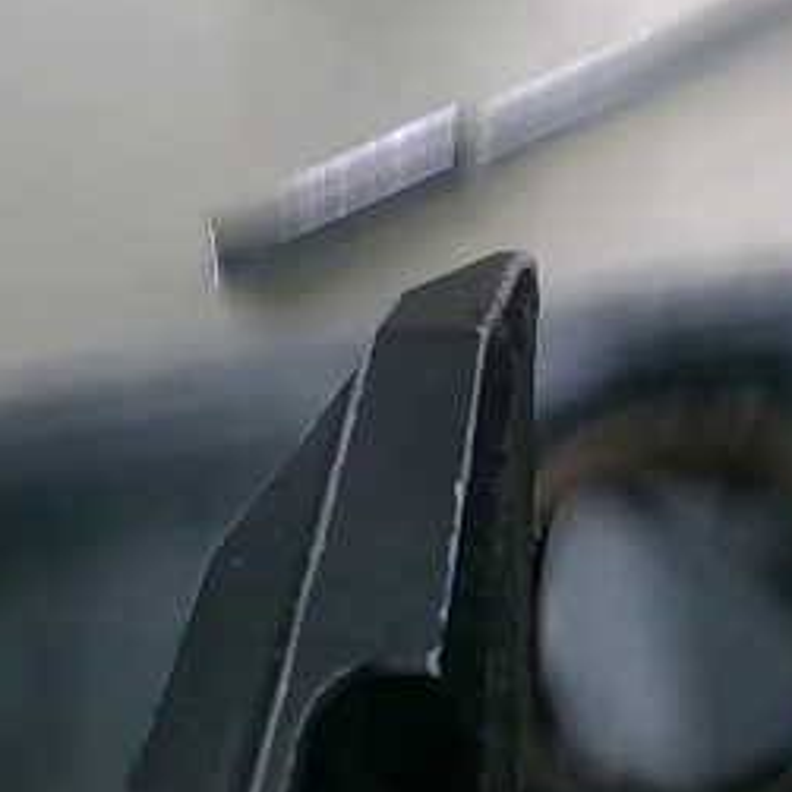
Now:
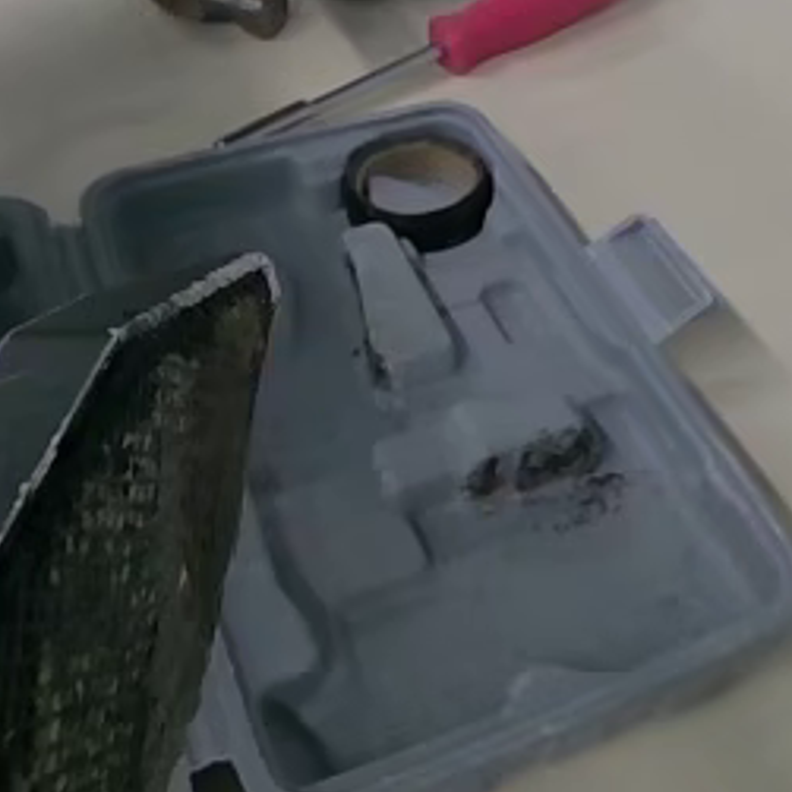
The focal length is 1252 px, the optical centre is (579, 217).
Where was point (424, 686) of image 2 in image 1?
out of view
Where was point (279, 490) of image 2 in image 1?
out of view
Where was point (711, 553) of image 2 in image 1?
out of view
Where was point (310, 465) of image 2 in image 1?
out of view
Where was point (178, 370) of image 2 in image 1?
on the gripper
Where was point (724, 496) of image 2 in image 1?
out of view
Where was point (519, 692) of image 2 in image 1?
out of view
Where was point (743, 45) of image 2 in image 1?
out of view
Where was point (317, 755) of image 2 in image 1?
out of view
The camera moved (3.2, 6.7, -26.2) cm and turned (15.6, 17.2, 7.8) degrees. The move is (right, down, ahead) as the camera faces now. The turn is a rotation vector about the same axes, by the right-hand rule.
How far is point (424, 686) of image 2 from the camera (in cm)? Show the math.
Same point in image 1: out of view, so can't triangulate
Depth ≈ 24.7 cm
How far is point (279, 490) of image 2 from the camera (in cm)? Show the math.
Same point in image 1: out of view, so can't triangulate
Depth ≈ 28.3 cm
